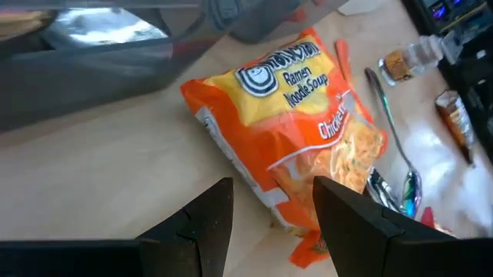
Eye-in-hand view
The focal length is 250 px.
**Distance of the small jar at (406, 64) from the lens?**
28.8 cm

**Estimate how far the small jar at (406, 64) sits to the left or right of the gripper tips.**
right 17.3 cm

**Using the camera on the wrist, should the hand be nudged up or down to point right at the small jar at (406, 64)?**
up

